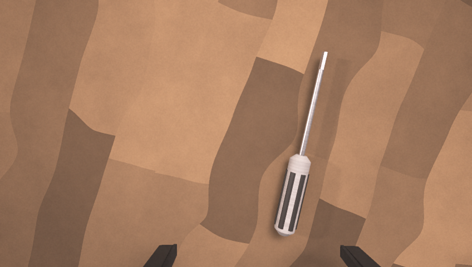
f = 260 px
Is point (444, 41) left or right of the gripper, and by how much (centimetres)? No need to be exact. My estimate is 11 cm to the right.
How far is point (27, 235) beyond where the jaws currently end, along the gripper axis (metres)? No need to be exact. 0.04 m along the approach axis.
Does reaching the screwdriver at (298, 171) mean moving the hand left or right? Right, as far as I can tell.
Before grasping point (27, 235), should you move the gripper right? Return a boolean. false
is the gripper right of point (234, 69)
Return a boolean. true
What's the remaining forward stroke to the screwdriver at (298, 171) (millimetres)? 25 mm from the fingertips.
